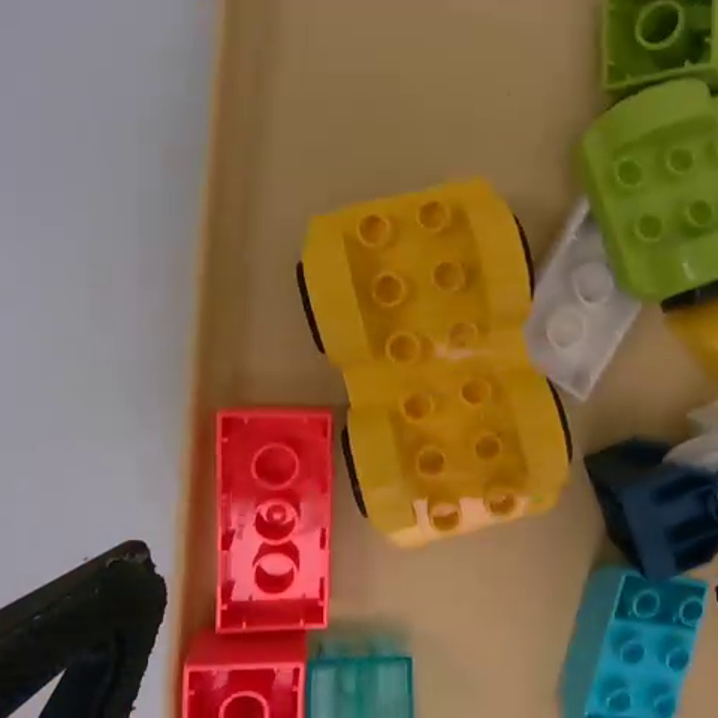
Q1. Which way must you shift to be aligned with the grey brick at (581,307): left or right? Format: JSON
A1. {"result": "right"}

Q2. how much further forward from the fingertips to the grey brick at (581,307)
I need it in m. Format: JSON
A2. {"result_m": 0.098}

